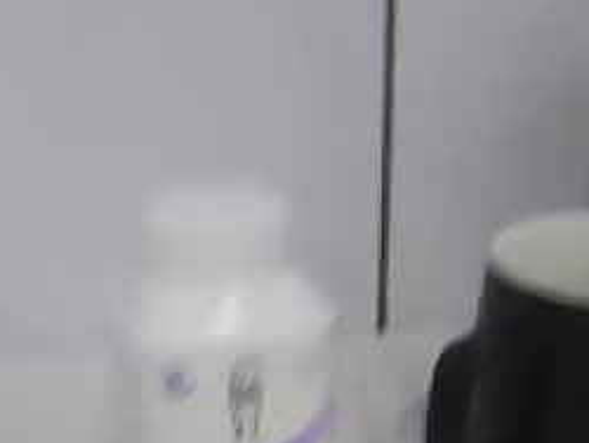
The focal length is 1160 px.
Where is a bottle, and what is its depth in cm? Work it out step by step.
Pixel: (229, 328)
Edge pixels: (137, 406), (333, 406)
Span in the image = 333 − 137 = 196 px
Real span ≈ 5.3 cm
Depth = focal length × real span ÷ span in the image = 1160 × 5.3 ÷ 196 = 31.4 cm
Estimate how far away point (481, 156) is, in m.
0.48
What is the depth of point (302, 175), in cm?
47.8
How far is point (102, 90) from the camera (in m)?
0.45
